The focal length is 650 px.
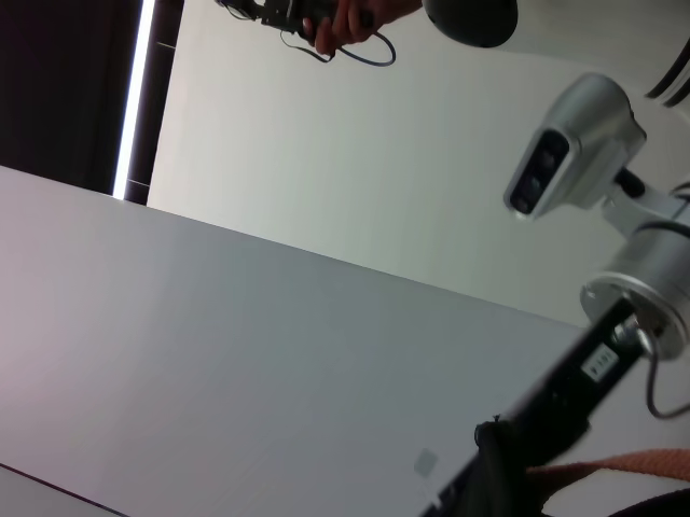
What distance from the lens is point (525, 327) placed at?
735mm

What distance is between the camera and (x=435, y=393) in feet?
2.46

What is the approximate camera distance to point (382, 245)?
8.626 ft

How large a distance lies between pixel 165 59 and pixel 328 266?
2837 mm

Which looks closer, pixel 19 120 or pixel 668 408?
pixel 668 408

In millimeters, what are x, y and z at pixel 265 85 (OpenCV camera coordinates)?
(-299, -734, 2736)

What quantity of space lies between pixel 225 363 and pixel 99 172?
2805 mm

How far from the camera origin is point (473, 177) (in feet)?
7.97

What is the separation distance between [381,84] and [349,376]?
6.382ft

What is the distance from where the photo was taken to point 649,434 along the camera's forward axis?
70.2 cm

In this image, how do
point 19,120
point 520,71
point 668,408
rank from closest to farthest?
point 668,408 < point 520,71 < point 19,120

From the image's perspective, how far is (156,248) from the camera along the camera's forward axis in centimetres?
83.0

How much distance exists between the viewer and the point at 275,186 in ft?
9.10

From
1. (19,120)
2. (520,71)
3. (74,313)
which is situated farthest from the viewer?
(19,120)

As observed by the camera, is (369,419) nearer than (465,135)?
Yes

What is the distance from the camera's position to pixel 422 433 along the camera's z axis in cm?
75.0

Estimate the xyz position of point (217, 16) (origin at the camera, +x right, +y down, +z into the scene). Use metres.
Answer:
(-0.510, -1.041, 2.803)

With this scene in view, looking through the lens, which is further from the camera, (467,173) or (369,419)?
(467,173)

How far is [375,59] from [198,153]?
35.76 inches

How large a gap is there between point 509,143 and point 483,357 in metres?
1.77

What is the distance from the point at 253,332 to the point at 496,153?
179.3 cm

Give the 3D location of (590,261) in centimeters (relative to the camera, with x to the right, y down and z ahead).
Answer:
(87.9, -0.2, 230.2)

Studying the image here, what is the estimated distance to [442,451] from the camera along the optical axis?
745mm
